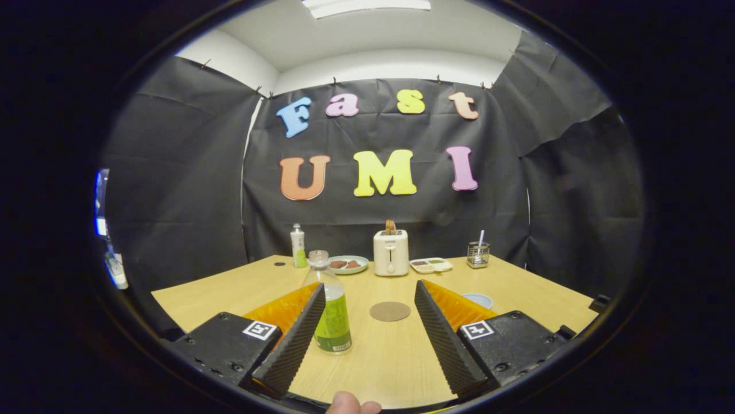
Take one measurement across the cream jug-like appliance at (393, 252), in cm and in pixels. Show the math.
Physical size ≈ 12.1 cm
Opposite edges: (374, 253), (408, 252)
Size in the image = √((408 − 374)² + (253 − 252)²) = 34 px
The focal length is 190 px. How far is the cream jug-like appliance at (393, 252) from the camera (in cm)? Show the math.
Depth = focal length × physical size ÷ size in the image = 190 × 12.1 ÷ 34 = 67.6 cm
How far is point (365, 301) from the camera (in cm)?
42.9
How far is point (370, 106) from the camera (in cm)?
100.6
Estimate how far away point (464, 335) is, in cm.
5.7
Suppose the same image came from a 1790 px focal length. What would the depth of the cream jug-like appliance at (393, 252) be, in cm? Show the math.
Depth = focal length × physical size ÷ size in the image = 1790 × 12.1 ÷ 34 = 637.0 cm
